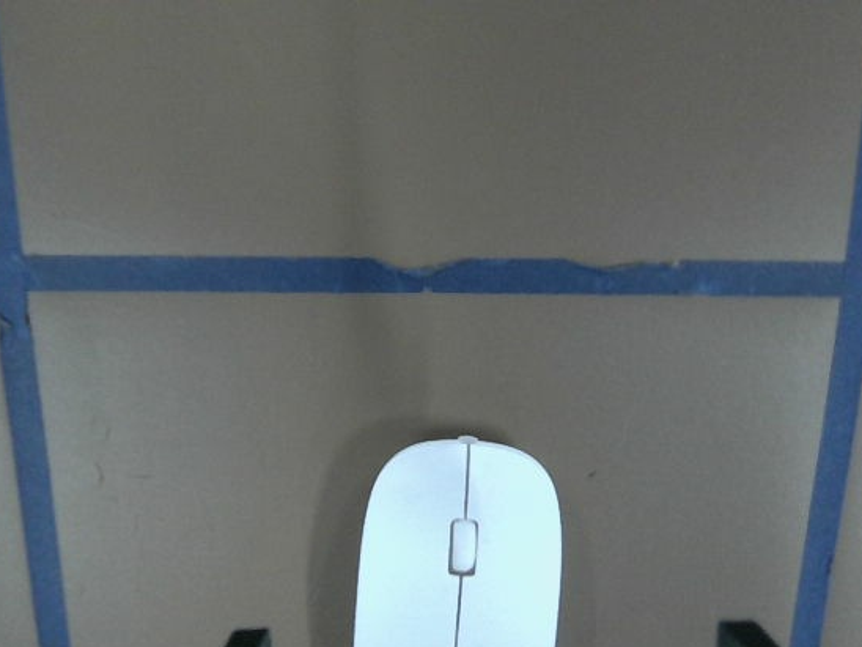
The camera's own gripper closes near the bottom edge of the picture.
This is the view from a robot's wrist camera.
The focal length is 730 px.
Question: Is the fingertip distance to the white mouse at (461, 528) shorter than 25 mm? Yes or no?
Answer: No.

